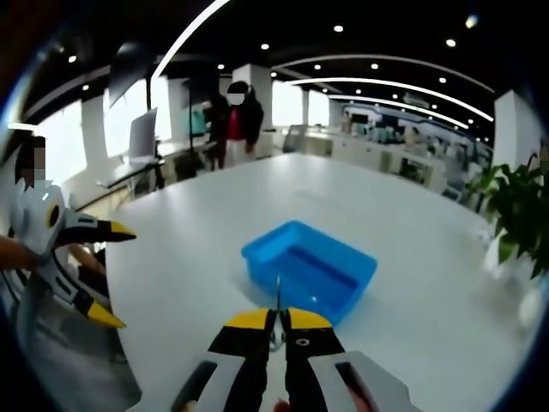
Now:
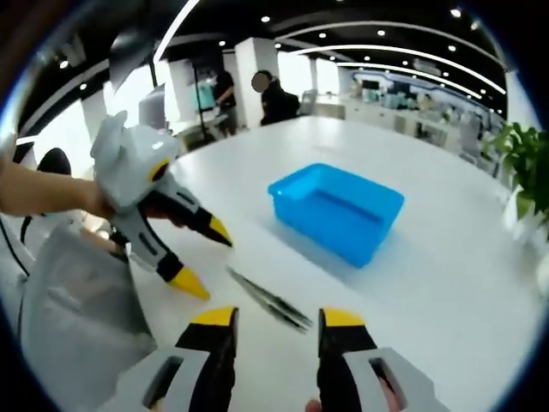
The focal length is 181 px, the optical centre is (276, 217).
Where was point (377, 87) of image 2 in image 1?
[366, 121]
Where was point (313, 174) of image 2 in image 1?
[288, 233]
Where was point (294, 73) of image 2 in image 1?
[287, 104]
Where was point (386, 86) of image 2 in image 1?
[375, 119]
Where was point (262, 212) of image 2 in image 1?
[237, 268]
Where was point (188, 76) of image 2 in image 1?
[183, 97]
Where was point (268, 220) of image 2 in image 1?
[242, 279]
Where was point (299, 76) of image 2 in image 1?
[291, 108]
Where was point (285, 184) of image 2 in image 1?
[258, 246]
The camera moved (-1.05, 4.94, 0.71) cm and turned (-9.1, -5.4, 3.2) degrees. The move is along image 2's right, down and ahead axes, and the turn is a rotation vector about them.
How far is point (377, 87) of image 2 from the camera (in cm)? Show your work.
Same point in image 1: (366, 121)
Lens distortion: too large to triangulate
Depth by eye ~ 304.0 cm
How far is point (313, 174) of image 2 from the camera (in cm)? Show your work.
Same point in image 1: (288, 233)
Lens distortion: small
Corrected for the turn = (288, 233) rotated by (9.1, 5.4, -3.2) degrees = (305, 203)
Parallax in y = 203 - 174 = 29 px
Pixels from centre = 203 - 217 = -14 px
Depth = (focal length * move down - pixels from centre * move ahead) / parallax = (181 * 4.94 - (-14) * 0.71) / 29 = (894.14 - (-9.94)) / 29 = 904.08 / 29 = 31.2 cm
